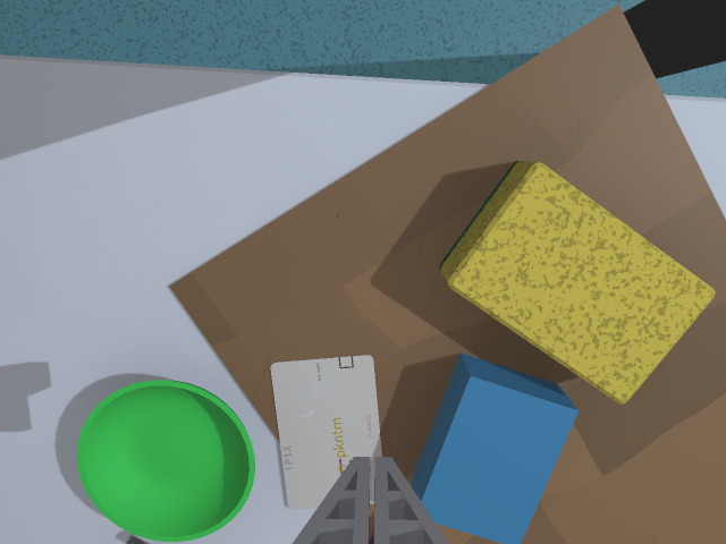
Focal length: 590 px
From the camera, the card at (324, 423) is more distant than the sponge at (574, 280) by 0.058 metres.
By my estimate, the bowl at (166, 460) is 0.321 metres from the camera.
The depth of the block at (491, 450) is 0.283 metres.
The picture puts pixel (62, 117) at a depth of 0.290 metres.
